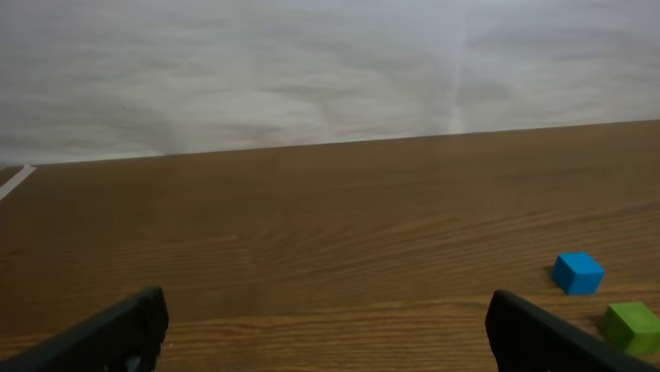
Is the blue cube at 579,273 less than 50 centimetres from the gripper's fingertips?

yes

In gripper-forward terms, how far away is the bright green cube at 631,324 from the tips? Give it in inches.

It's 4.7 inches.

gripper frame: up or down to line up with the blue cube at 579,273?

The gripper should go down.

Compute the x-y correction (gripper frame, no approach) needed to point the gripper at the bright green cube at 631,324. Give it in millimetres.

Shift 223 millimetres right and 128 millimetres down.

